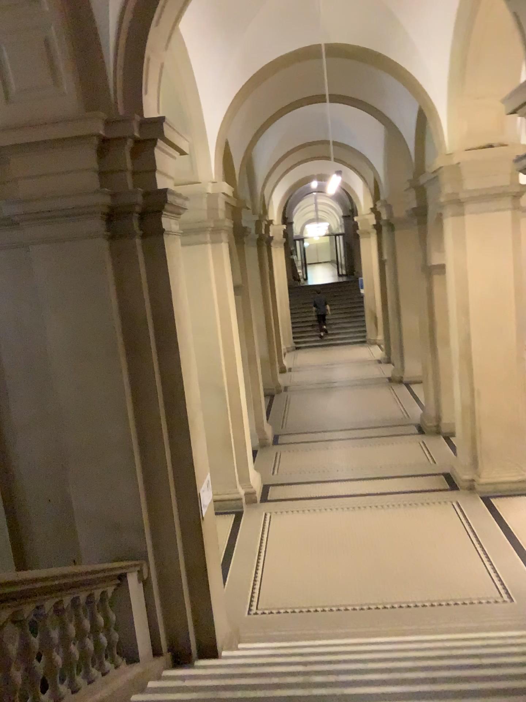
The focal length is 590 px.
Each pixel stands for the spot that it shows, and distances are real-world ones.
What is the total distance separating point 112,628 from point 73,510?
0.94 meters

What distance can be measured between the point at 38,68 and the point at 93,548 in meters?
3.47

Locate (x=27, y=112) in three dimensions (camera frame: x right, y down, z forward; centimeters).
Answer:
(-161, -161, 398)

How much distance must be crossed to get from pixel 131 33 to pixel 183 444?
3.05 meters

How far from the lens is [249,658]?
14.7 feet

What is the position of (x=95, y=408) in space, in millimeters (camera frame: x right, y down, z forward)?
(-1240, 440, 4320)

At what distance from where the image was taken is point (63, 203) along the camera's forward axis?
4.09 metres

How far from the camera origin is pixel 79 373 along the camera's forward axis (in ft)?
14.1

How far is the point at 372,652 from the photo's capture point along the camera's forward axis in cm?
437

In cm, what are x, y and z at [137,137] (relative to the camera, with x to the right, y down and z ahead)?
(-91, -152, 420)

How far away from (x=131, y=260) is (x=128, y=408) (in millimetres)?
1111

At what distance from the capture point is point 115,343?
4.27 m

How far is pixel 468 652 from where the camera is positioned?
4.14 metres

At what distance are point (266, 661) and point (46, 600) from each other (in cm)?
196

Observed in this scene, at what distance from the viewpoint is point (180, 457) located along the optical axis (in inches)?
186

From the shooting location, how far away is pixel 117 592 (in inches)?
159

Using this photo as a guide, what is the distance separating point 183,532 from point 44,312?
204 cm

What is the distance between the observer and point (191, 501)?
15.7ft
